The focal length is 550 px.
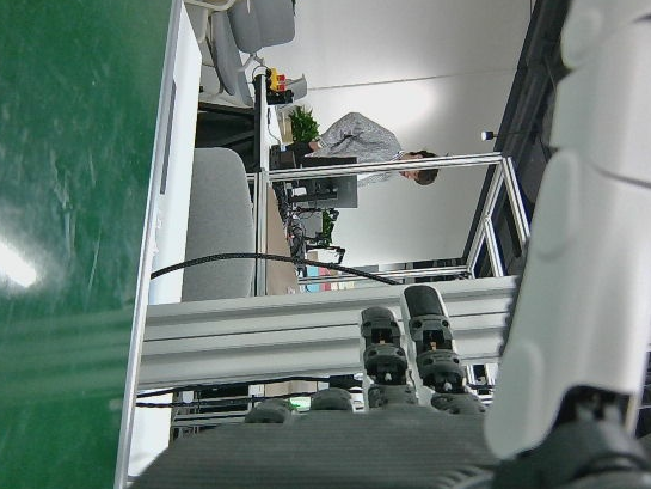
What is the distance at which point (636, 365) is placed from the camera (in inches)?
2.39

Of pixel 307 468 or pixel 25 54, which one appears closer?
pixel 307 468

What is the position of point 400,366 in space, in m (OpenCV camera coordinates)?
(0.028, 0.046, 0.206)

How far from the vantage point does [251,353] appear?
42.3 centimetres

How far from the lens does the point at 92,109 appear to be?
0.263 metres

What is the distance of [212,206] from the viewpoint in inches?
57.25

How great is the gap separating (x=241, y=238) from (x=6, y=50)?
4.268 feet

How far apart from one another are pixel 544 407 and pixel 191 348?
389mm

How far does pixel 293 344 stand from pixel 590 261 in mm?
371

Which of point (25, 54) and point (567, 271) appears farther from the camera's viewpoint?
point (25, 54)

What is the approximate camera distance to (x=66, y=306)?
0.219 meters

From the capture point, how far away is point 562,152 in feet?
0.221

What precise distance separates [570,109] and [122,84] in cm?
28.3

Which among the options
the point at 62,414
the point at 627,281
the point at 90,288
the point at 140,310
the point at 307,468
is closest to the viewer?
the point at 627,281

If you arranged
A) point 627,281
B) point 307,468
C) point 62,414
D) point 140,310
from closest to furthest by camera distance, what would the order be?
point 627,281
point 307,468
point 62,414
point 140,310

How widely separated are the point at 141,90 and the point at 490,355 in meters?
0.306

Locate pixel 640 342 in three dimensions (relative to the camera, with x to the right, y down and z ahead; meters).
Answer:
(0.035, 0.011, 0.061)

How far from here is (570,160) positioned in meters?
0.066

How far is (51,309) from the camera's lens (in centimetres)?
20.8

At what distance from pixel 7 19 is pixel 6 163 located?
0.183ft

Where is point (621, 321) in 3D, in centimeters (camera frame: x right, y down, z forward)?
(3.3, 0.8, 6.1)

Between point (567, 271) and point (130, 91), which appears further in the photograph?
point (130, 91)

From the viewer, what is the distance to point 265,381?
1.397ft
